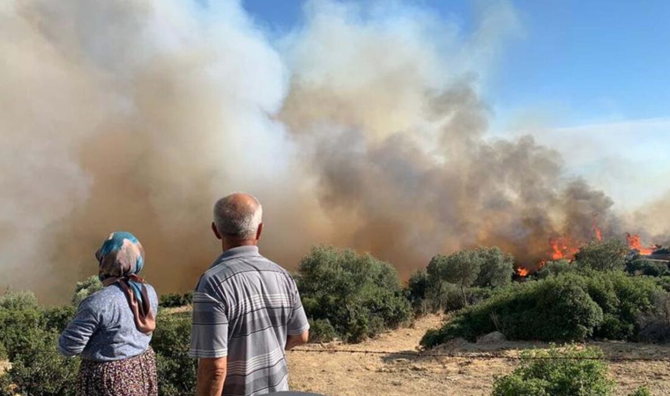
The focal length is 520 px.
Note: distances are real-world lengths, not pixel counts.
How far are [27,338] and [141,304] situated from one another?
9328 mm

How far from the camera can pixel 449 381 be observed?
31.0ft

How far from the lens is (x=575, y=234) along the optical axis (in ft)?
98.8

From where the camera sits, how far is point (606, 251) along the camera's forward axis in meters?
20.7

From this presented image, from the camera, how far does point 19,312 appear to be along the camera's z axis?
1176 cm

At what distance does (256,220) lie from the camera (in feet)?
7.41

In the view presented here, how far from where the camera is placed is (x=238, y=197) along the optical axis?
225 cm

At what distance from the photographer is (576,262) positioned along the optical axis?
827 inches

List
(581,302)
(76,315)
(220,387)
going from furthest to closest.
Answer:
(581,302) > (76,315) > (220,387)

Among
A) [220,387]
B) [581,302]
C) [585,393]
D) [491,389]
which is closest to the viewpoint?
[220,387]

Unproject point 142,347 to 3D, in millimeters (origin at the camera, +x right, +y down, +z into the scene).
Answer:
(-992, 772, 2689)

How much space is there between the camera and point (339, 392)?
9.29 meters

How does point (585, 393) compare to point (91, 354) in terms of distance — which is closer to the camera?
point (91, 354)

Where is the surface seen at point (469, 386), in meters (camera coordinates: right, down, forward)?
(2.31, 3.25, 8.98)

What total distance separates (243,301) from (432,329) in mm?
13860

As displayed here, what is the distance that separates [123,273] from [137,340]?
13.8 inches

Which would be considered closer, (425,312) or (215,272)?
(215,272)

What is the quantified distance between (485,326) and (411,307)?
16.4 ft

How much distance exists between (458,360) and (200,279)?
9.84 m

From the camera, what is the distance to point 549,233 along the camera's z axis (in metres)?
29.7

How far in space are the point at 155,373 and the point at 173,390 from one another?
4.59 metres

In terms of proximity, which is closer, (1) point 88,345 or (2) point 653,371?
(1) point 88,345

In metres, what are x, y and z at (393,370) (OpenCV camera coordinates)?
(1.21, 3.56, 10.74)
